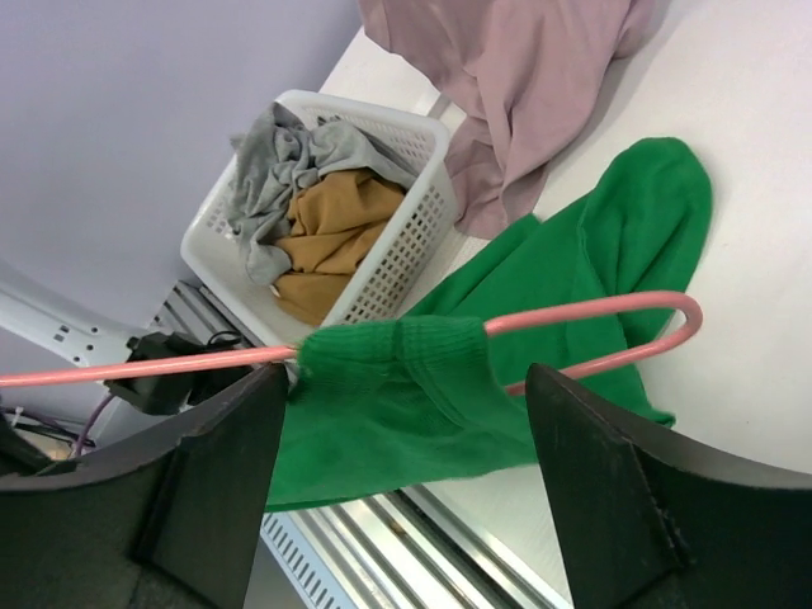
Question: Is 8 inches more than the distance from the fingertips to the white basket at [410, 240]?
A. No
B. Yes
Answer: A. No

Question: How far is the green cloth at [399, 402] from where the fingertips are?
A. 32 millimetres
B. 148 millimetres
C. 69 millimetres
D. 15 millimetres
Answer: D. 15 millimetres

